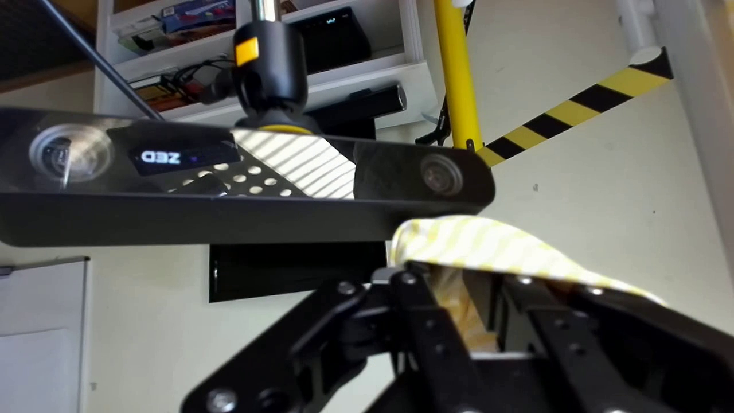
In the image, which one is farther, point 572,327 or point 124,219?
point 124,219

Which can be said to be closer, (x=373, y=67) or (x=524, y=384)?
(x=524, y=384)

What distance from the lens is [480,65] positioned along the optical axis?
1609 millimetres

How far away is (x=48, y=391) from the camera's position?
1.714 meters

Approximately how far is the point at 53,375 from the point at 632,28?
221.1 cm

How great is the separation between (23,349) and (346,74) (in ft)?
5.900

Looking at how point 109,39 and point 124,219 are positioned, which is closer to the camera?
point 124,219

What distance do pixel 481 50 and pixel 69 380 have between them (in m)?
2.103

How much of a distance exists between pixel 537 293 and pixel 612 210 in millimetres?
1487

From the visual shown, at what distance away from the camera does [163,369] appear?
1601 millimetres

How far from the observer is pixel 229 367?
8.9cm

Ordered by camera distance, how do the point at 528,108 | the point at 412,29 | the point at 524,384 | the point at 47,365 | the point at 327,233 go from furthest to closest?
1. the point at 47,365
2. the point at 528,108
3. the point at 412,29
4. the point at 327,233
5. the point at 524,384

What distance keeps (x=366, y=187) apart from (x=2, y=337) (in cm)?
238.7

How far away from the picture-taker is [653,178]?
1397 mm

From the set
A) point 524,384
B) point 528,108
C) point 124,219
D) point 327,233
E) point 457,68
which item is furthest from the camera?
point 528,108

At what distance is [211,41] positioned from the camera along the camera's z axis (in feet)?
5.115

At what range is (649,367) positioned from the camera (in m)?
0.109

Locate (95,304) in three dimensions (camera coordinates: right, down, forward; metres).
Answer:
(-1.137, 0.395, 1.742)

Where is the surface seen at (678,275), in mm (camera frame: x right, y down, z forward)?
(964, 206, 1316)

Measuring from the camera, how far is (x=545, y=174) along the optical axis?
57.74 inches

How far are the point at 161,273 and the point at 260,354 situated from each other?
179.2 centimetres

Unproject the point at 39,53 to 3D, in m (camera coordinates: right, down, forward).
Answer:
(-1.528, -0.724, 1.943)

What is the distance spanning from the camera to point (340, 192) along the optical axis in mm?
147
